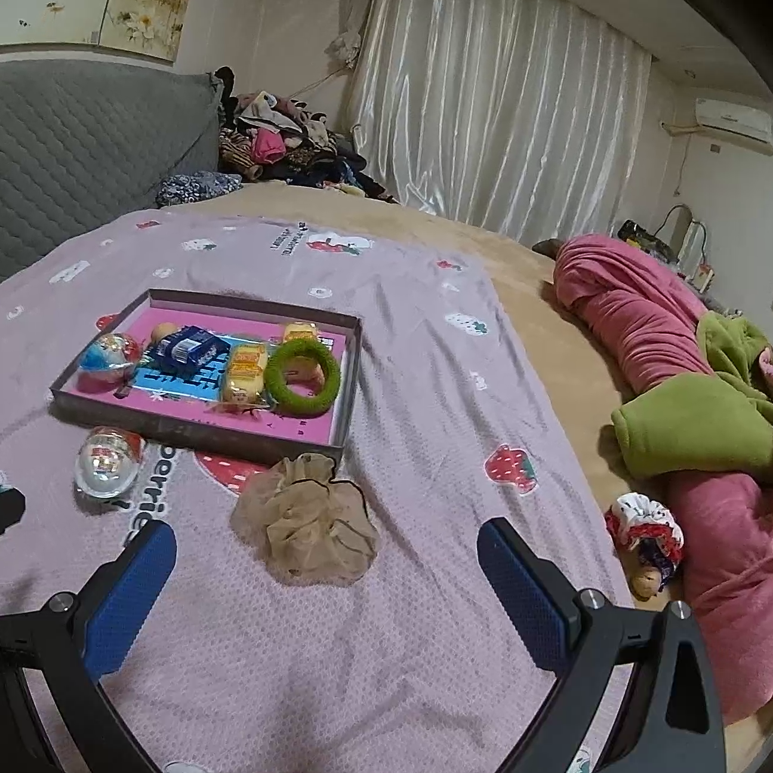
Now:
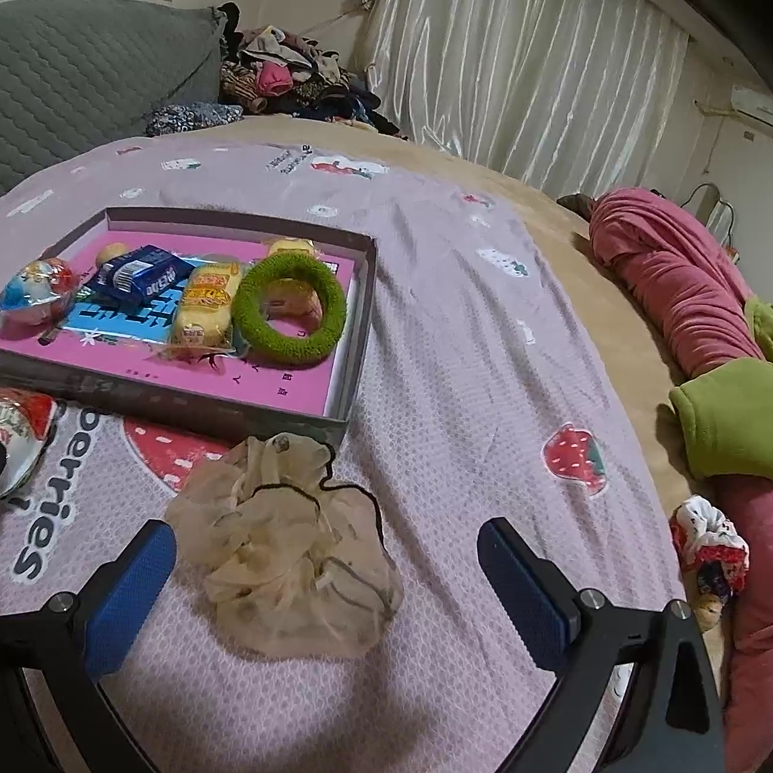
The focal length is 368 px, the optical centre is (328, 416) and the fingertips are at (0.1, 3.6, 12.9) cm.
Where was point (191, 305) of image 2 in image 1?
[235, 375]
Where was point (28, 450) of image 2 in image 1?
[132, 468]
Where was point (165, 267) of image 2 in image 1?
[209, 345]
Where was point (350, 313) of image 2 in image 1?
[343, 376]
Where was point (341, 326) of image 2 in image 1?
[337, 388]
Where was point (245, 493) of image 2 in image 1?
[286, 485]
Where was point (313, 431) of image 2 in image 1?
[322, 452]
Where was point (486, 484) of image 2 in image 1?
[438, 486]
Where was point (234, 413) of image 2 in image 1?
[270, 446]
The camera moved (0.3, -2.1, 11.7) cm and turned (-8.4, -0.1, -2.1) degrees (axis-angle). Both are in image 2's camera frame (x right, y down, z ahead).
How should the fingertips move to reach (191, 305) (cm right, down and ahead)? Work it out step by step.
In image 1: (235, 375)
Lens distortion: too large to triangulate
Depth by eye ≈ 21.8 cm
Right of the camera ≈ -8.9 cm
Down from the camera ≈ -7.1 cm
Offset = (right, down, depth) - fingertips = (-8.9, -7.1, 21.8) - (0.1, 3.6, 12.9) = (-9.0, -10.7, 8.9) cm
Is that point where the fingertips would close? no
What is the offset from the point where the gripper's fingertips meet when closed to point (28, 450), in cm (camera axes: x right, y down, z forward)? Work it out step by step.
In image 1: (132, 468)
Lens distortion: too large to triangulate
Depth by eye ≈ 14.3 cm
Right of the camera ≈ -15.7 cm
Down from the camera ≈ 1.8 cm
Offset = (right, down, depth) - fingertips = (-15.7, 1.8, 14.3) - (0.1, 3.6, 12.9) = (-15.8, -1.8, 1.4) cm
Is that point where the fingertips would close? no
